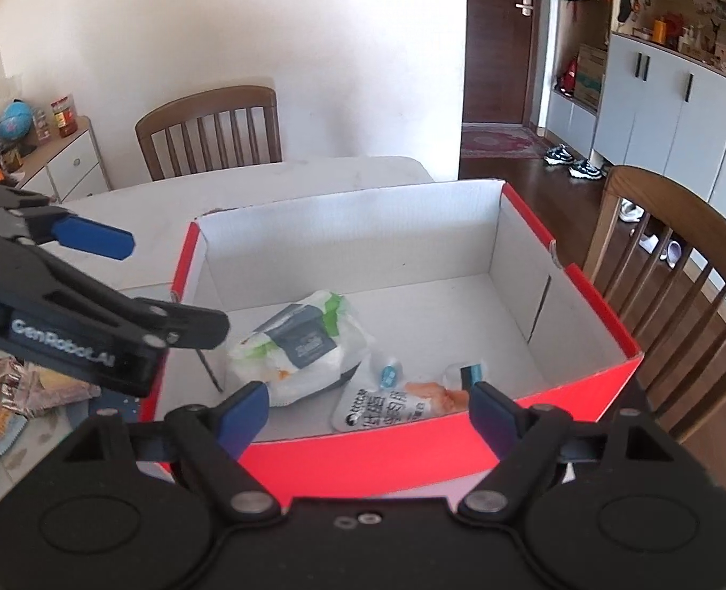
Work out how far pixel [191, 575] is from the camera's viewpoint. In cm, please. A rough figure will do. 4 cm
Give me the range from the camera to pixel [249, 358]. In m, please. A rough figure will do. 0.27 m
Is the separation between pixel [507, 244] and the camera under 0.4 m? yes
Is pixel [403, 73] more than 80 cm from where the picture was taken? yes
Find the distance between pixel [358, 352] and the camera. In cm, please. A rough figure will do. 30 cm
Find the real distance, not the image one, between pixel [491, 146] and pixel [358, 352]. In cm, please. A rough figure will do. 260 cm
